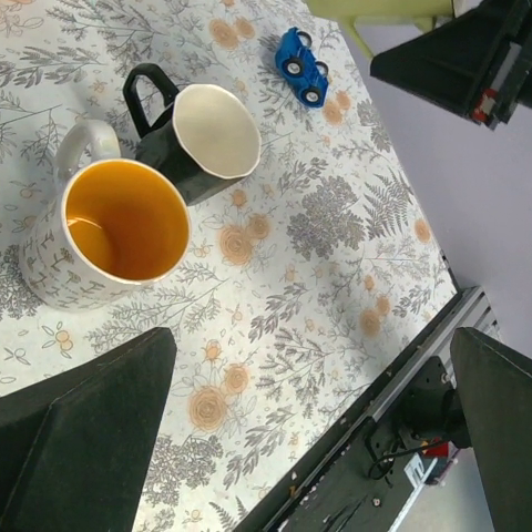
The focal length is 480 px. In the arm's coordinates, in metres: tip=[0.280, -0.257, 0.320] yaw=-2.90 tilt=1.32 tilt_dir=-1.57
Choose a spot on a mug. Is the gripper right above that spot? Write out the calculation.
Mug: at (106, 241)
Where the gripper would land: (45, 395)
Offset right in the picture: about 0.019 m
Offset up in the picture: about 0.128 m
Picture right, in the arm's axes = (cos(yaw), sin(yaw)) = (cos(-2.90), sin(-2.90)) = (-0.971, -0.239)
Picture up, in the arm's axes = (-sin(yaw), cos(yaw)) = (0.239, -0.971)
Move = offset right * picture right + offset up * picture up = 0.019 * (-0.971, -0.239) + 0.128 * (0.239, -0.971) = (0.012, -0.129) m
New position = tip + move = (0.280, -0.257) + (0.012, -0.129) = (0.292, -0.386) m
Distance to move = sqrt(0.012^2 + (-0.129)^2) = 0.130 m
Lined up (within 0.02 m)? 0.130 >= 0.02, so no
